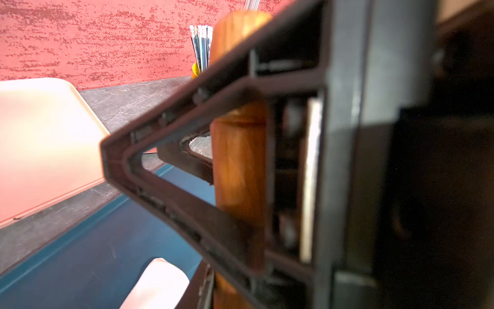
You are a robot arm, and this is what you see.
Measured in the wrist cam image, the blue tray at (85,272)'s vertical distance from the end effector's aim line is 0.117 meters down.
The lateral move that lines the hand up with the blue tray is 0.186 meters left.
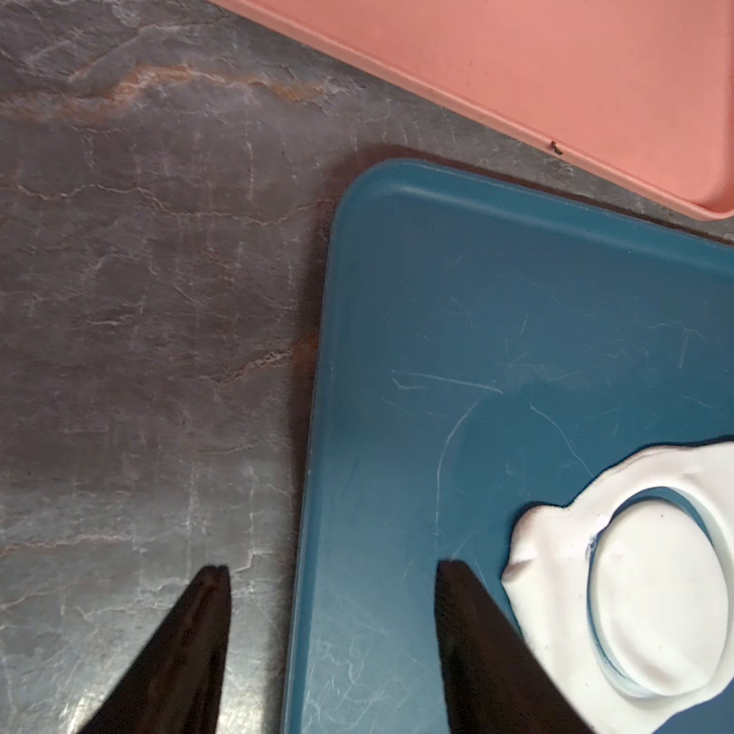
The lateral move that lines the hand up with the blue tray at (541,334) is 0.094 meters right.
